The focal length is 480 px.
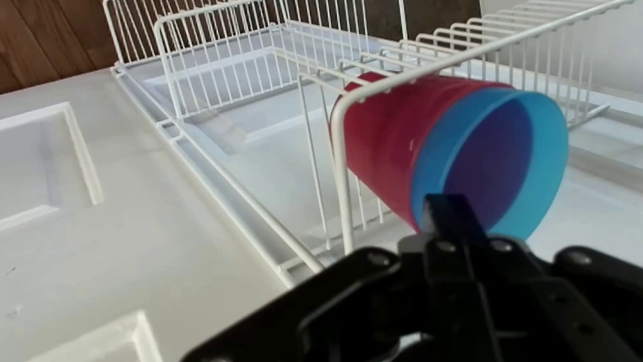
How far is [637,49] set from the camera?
2.975ft

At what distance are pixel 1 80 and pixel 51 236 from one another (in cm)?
61.9

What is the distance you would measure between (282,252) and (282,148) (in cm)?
17.4

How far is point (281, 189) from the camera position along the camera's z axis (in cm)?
40.3

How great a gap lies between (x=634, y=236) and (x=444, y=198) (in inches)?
7.24

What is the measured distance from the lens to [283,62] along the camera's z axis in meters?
0.790

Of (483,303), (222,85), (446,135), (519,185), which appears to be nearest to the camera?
(483,303)

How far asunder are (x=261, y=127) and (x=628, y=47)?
2.699ft

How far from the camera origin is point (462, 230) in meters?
0.137

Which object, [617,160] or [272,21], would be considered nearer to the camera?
[617,160]

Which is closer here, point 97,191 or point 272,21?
point 97,191

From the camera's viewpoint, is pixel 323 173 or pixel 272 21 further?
pixel 272 21

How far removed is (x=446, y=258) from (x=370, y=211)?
0.234 m

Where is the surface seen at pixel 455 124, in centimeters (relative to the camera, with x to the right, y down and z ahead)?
(5.8, -2.4, 20.1)

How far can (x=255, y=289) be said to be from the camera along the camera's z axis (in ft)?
0.961

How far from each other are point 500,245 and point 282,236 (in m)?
0.213

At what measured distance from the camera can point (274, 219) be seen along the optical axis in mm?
337

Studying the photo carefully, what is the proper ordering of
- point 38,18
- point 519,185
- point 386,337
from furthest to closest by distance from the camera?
point 38,18 → point 519,185 → point 386,337

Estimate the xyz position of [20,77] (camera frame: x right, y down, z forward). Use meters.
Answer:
(-0.525, -0.182, 0.882)

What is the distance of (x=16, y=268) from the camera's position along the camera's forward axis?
366 millimetres

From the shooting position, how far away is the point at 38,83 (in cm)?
89.9

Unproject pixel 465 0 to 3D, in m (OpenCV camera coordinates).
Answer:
(0.389, -0.490, 1.255)

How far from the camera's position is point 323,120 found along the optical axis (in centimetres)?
53.0
